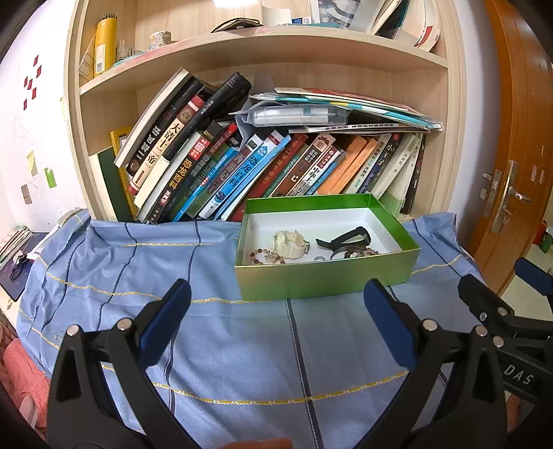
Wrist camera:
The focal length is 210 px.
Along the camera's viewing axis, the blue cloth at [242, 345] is 23.7 cm out.
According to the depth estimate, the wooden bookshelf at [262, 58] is 39.4 cm from the camera.
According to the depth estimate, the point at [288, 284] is 28.4 cm from the camera.
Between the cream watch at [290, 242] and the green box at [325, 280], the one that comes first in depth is the green box.
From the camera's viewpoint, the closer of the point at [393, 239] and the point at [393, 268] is the point at [393, 268].
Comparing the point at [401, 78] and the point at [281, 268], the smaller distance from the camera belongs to the point at [281, 268].
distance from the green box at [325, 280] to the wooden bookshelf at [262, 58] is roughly 48.7 cm
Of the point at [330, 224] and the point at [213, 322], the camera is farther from the point at [330, 224].
